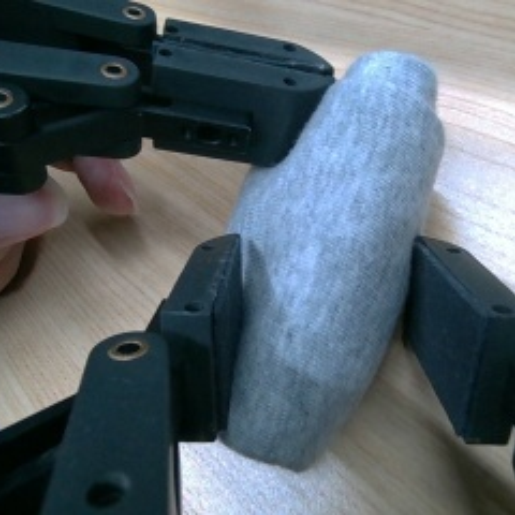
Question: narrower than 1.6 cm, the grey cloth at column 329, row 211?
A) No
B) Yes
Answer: A

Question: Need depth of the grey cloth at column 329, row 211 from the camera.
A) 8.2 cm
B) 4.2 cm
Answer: A

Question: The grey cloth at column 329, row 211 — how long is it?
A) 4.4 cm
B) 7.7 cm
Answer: B

